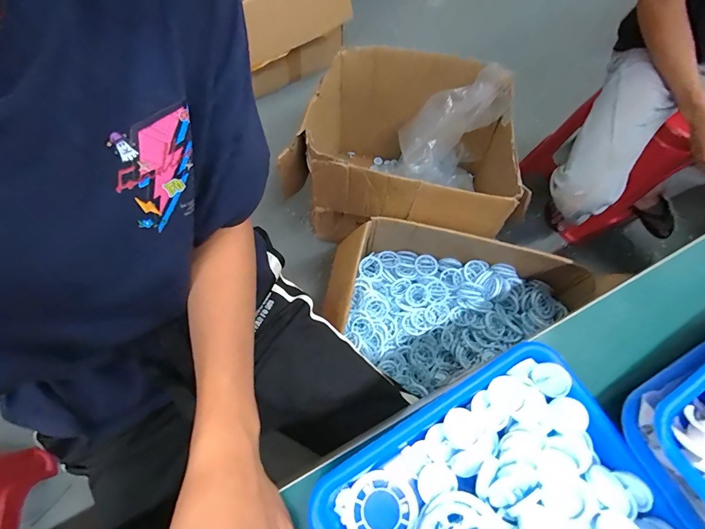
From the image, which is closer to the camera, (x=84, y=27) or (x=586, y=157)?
(x=84, y=27)

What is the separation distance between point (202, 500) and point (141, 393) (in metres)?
0.240

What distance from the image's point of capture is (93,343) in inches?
13.27

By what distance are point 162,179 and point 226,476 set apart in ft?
0.749

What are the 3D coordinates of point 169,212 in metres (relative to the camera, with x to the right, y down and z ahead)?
(-0.153, -0.043, 0.298)

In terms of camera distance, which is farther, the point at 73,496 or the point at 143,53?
the point at 73,496

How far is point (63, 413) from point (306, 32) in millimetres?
1334

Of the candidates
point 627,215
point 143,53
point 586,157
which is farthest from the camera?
point 627,215

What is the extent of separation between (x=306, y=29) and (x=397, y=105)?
51.1 centimetres

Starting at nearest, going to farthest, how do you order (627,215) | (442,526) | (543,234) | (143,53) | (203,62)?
1. (143,53)
2. (203,62)
3. (442,526)
4. (627,215)
5. (543,234)

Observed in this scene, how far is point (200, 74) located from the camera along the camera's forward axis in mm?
246

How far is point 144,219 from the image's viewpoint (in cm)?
29.1

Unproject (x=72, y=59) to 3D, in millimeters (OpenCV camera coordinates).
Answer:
(-146, -107, 187)

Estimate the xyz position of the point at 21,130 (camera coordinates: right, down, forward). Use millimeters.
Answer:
(-174, -70, 188)

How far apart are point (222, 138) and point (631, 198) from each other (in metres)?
1.089

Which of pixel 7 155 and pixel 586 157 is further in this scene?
pixel 586 157

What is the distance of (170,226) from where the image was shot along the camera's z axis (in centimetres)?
30.8

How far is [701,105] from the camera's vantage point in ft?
2.347

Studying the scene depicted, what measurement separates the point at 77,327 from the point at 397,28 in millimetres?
1776

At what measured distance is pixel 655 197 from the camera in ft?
3.336

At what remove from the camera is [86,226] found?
0.263m

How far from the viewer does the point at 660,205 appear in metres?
0.996

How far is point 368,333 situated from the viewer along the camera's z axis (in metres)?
0.828
